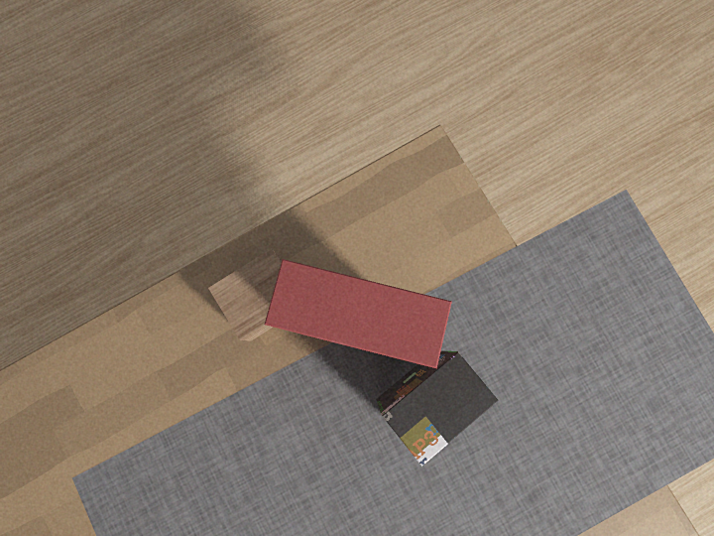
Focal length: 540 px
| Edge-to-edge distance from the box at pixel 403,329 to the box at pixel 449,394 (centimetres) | 1.5 |
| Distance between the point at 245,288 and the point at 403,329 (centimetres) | 23.8 |
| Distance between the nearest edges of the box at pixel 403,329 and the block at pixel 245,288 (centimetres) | 0.6 |
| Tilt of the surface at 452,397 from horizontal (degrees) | 0 |
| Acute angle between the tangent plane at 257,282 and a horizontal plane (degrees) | 0 |
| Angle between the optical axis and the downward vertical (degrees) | 8 |
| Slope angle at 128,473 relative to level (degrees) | 0 |
